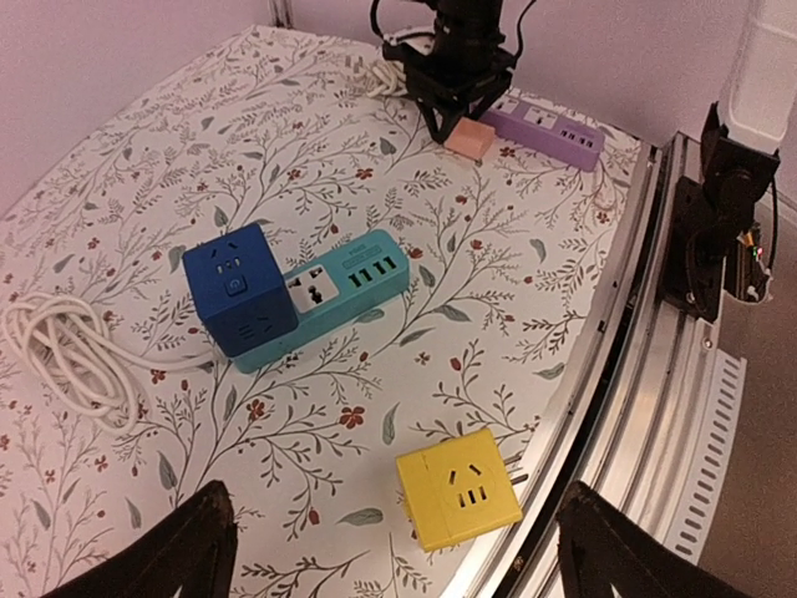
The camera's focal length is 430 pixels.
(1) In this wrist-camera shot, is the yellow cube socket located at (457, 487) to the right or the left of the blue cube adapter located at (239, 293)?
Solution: right
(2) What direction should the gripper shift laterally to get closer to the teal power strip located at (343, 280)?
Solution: left
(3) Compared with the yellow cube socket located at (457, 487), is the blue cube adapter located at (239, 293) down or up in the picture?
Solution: up
